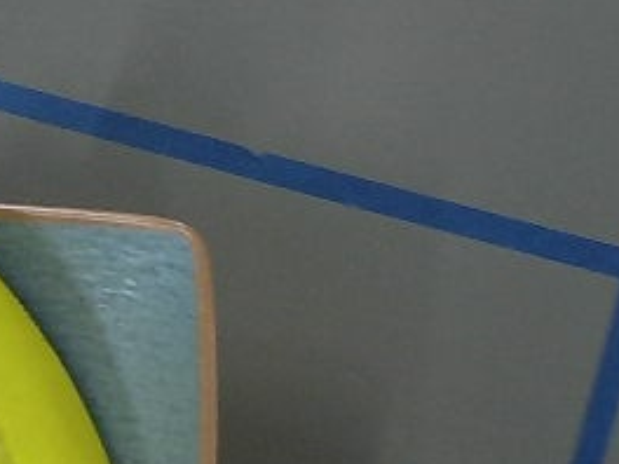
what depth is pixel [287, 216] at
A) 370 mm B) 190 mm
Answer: A
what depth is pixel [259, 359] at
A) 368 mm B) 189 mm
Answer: A
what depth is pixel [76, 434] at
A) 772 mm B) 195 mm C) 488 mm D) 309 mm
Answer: D
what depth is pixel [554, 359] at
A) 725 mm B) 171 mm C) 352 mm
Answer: C
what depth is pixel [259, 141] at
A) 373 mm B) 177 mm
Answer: A
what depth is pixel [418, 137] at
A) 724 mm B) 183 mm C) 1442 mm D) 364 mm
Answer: D
